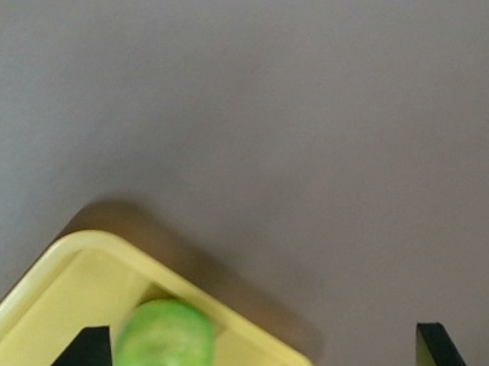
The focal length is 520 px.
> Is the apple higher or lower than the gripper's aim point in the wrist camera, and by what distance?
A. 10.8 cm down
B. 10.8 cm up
A. 10.8 cm down
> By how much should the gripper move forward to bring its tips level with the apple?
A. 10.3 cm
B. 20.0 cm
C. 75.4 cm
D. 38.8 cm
B. 20.0 cm
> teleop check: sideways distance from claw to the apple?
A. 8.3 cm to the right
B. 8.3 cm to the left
B. 8.3 cm to the left
